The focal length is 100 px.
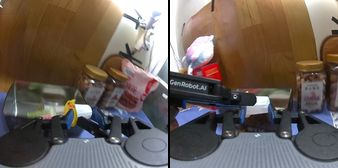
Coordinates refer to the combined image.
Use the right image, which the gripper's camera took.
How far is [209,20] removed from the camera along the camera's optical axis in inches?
14.68

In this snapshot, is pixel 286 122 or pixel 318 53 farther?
pixel 318 53

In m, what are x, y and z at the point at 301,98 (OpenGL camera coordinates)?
(0.137, -0.043, -0.252)

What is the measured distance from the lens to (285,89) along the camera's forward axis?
27.8cm

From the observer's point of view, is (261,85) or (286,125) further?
(261,85)

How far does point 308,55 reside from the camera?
0.29 meters

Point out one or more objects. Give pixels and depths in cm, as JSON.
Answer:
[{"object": "red box", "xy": [209, 71], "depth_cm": 37.4}, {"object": "plush toy", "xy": [198, 54], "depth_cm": 32.5}, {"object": "tin", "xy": [280, 98], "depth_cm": 23.6}]

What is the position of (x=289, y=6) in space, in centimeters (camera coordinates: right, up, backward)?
(11.8, 26.5, -23.5)

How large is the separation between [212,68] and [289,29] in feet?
1.12

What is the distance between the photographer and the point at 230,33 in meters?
0.36

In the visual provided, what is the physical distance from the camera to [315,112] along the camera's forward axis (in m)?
0.24

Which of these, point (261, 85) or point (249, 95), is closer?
point (249, 95)

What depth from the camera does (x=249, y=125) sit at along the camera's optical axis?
22.6 cm

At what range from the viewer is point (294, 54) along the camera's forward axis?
1.004 ft

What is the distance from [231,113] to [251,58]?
1.035ft

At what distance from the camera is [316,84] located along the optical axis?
0.22m

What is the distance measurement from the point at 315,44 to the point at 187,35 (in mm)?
712

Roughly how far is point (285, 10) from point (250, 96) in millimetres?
314
